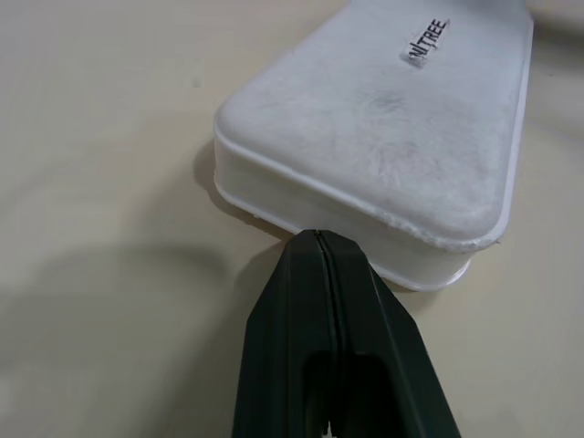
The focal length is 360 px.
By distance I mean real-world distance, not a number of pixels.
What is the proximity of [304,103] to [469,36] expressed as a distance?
9.4 cm

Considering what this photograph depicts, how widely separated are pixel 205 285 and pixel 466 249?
0.066 metres

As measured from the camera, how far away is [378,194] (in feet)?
0.278

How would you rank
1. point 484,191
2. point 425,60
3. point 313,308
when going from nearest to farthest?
point 313,308, point 484,191, point 425,60

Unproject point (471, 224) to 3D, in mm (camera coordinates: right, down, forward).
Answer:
(41, 1, 82)

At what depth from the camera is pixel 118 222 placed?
0.106m

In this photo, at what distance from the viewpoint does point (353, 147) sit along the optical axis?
9.2cm

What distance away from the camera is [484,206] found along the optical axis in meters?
0.085

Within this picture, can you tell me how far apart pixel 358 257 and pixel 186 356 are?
0.150 ft

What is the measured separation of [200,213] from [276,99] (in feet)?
0.136

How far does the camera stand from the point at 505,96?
0.120 metres

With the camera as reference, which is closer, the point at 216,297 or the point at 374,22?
the point at 216,297

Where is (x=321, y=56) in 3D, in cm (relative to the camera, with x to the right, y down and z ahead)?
(1.0, -5.5, 11.9)

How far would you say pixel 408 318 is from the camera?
0.067m

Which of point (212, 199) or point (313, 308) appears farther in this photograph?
point (212, 199)

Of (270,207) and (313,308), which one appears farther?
(270,207)

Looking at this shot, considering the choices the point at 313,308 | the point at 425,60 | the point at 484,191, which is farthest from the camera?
the point at 425,60

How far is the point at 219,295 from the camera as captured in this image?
9.5 cm

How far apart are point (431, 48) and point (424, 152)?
64mm

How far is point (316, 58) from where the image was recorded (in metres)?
0.118

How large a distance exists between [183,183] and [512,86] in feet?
0.391

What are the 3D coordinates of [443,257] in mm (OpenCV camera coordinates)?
(36, 9, 86)

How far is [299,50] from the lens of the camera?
0.395 ft
